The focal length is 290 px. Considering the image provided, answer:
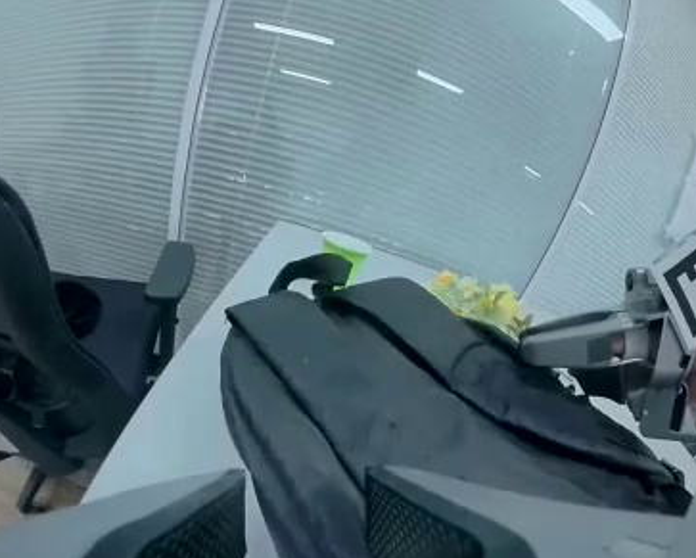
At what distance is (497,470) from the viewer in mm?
148

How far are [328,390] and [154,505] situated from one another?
4.18 inches

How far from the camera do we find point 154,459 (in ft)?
0.380

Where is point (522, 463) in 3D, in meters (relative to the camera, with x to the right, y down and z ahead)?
(0.140, 0.133, 0.183)

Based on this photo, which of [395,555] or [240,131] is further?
[240,131]

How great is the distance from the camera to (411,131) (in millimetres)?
722

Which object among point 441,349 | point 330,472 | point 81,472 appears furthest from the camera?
point 81,472

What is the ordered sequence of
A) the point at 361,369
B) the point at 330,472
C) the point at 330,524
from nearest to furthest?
the point at 330,524 < the point at 330,472 < the point at 361,369

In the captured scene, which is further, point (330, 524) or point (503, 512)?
point (330, 524)

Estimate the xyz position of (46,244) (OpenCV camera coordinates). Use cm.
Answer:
(-99.0, -16.8, 67.4)

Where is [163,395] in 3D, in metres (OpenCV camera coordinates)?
(-0.121, 0.075, 0.157)

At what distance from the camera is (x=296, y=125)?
0.692 meters

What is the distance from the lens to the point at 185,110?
0.624 meters

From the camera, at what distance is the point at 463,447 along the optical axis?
6.98 inches

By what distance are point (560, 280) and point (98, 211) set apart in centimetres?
145.7

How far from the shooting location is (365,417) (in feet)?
0.485

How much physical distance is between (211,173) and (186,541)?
812 mm

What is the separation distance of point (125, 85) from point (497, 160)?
3.273ft

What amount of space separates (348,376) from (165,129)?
2.623 ft

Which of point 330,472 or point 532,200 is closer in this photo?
point 330,472

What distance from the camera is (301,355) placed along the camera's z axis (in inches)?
6.26

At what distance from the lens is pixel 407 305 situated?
10.77 inches

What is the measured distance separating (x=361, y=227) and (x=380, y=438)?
0.694m
